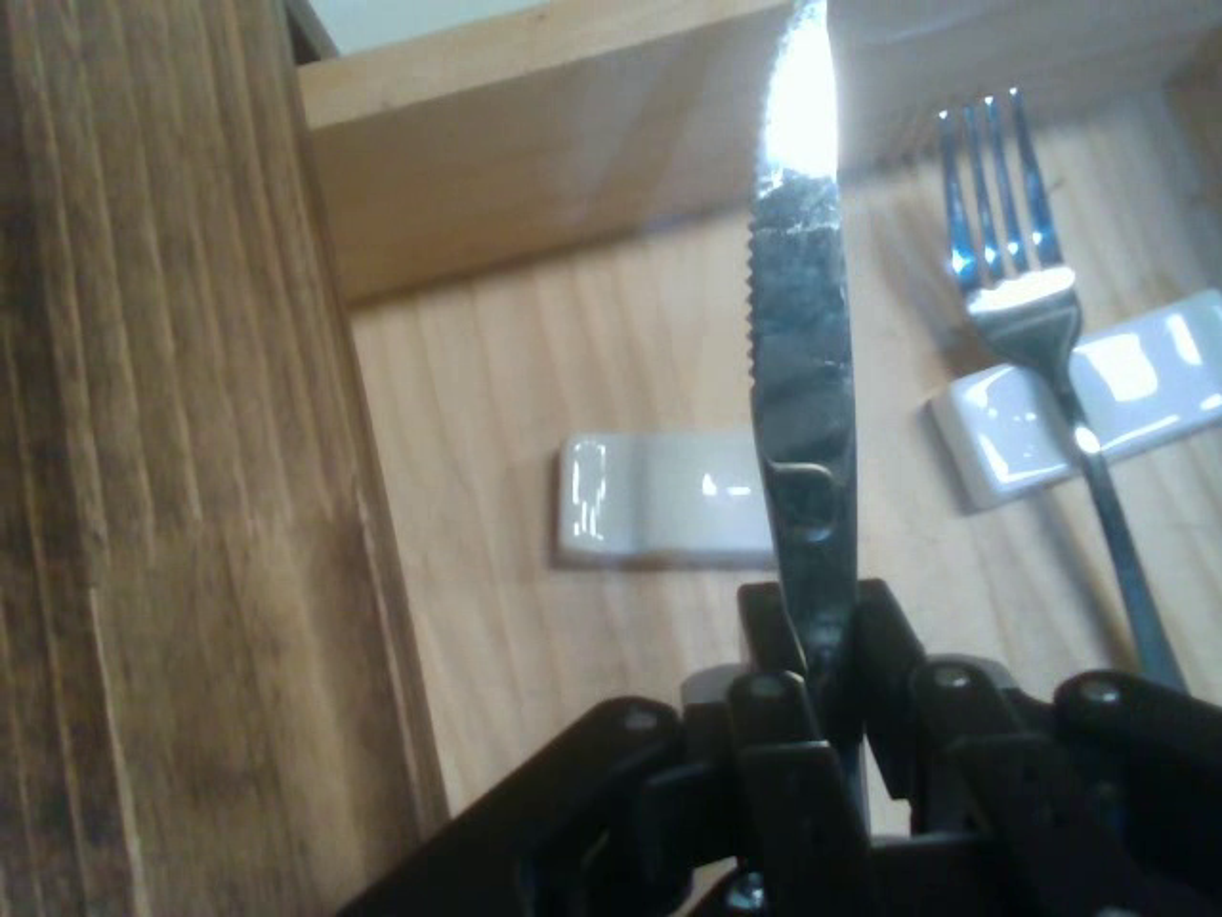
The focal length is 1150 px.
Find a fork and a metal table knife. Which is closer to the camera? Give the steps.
Fork: pixel (1020, 297), depth ≈ 30.2 cm
Metal table knife: pixel (799, 297), depth ≈ 16.1 cm
Compare the depths: 16.1 < 30.2
Closer to the camera: metal table knife
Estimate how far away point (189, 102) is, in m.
0.231
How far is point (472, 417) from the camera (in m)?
0.326
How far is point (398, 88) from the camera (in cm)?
25.2
